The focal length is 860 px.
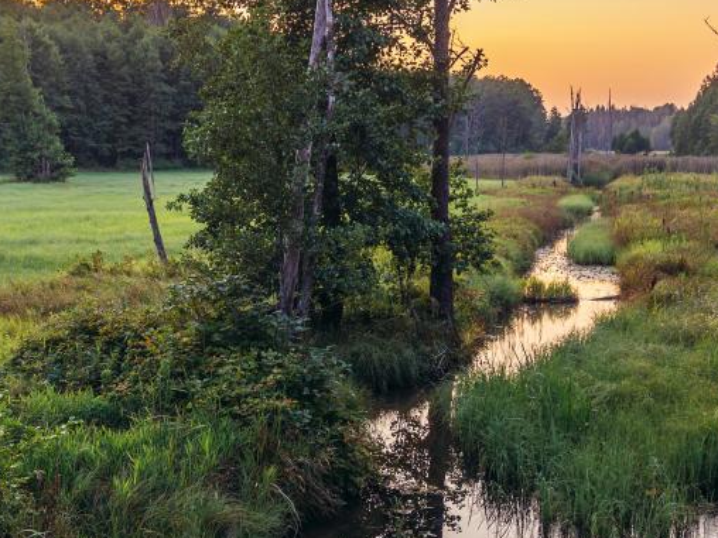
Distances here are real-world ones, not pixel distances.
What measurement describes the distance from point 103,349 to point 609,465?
651cm

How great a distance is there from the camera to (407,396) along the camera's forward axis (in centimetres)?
1437

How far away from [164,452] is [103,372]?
7.55 ft

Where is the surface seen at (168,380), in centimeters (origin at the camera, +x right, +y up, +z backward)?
(-222, -131, -1005)

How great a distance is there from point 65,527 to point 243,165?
599 centimetres

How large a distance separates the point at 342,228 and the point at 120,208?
99.5ft

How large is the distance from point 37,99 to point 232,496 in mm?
70645

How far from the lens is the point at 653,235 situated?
2892 cm

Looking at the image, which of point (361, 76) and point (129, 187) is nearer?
point (361, 76)

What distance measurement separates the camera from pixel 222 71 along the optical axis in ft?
41.6

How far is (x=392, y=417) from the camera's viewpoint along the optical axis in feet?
43.7

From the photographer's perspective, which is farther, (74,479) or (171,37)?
(171,37)

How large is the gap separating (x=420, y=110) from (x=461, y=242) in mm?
2955

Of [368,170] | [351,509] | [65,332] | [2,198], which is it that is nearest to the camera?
[351,509]

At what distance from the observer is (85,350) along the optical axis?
11.2 m

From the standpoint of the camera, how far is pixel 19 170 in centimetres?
6657

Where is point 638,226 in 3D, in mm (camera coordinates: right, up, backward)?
(10154, 1529, -30889)

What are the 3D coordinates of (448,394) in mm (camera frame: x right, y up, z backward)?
(1364, -1911, -12835)

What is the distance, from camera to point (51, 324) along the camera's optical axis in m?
12.4

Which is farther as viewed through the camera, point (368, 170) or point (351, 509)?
point (368, 170)

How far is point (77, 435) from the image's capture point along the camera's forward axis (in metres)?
8.66

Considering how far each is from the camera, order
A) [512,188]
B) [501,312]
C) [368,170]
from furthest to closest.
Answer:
[512,188]
[501,312]
[368,170]

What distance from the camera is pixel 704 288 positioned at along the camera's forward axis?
62.8 feet
